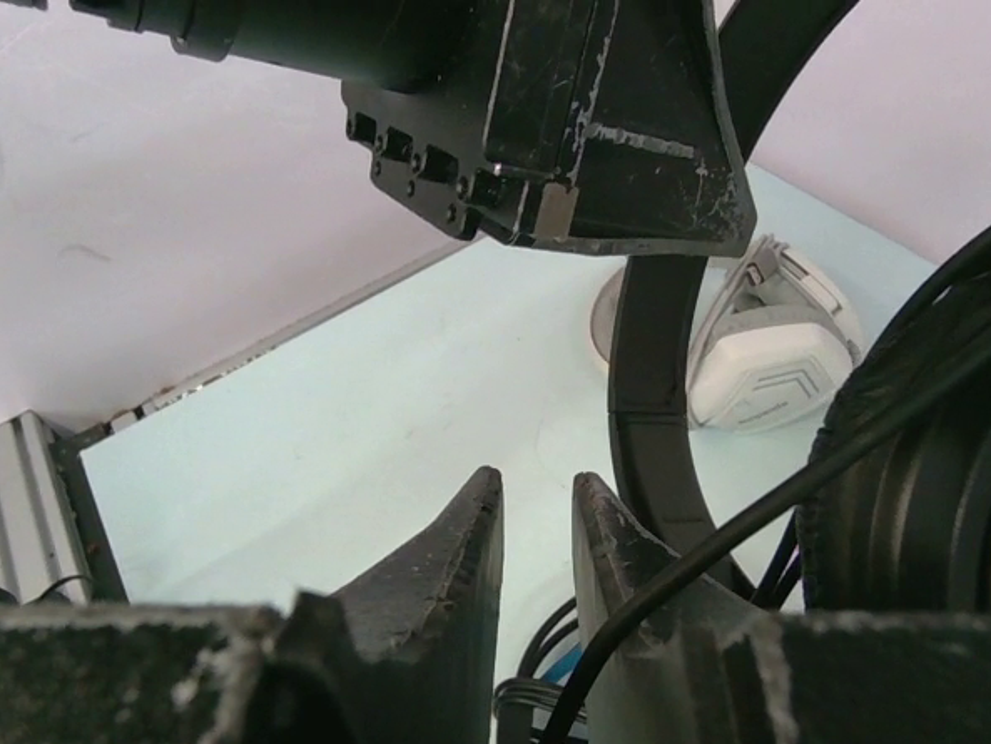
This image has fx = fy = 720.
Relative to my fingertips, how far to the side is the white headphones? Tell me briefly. Relative to the jaws, the side-to-side position of the white headphones is 16.1 cm right.
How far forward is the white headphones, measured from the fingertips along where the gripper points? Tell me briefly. The axial distance from the jaws to the white headphones is 25.1 cm.
